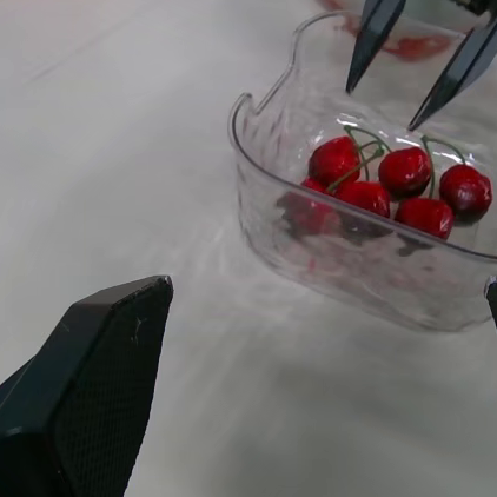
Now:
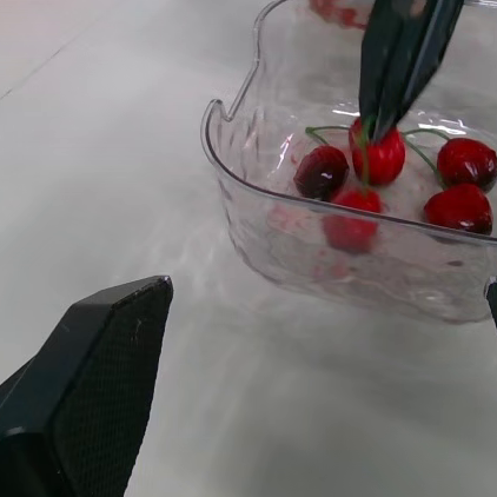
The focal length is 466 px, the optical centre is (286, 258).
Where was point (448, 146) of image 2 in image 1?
[450, 171]
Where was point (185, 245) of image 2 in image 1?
[202, 222]
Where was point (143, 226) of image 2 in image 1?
[165, 200]
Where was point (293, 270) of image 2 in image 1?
[297, 258]
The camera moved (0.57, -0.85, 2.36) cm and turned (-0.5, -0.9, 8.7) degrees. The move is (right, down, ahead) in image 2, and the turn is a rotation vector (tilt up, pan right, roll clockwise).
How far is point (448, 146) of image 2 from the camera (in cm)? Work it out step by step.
Match in image 1: (450, 171)
Lens distortion: small
Without the rotation = (450, 171) rotated by (0.5, 0.9, -8.7) degrees = (443, 142)
Disparity in x = 443 - 448 = -5 px, too small to triangulate
Depth ≈ 24.5 cm
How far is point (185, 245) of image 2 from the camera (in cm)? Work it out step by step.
Match in image 1: (202, 222)
Lens distortion: small
Without the rotation = (202, 222) rotated by (0.5, 0.9, -8.7) degrees = (205, 231)
Disparity in x = 205 - 185 = 20 px
Pixels from centre = 205 - 286 = -81 px
Depth = (focal length · move right - pixels from centre · move ahead) / disparity = (466 · 0.57 - (-81) · 2.36) / 20 = (265.62 - (-191.16)) / 20 = 456.78 / 20 = 22.8 cm
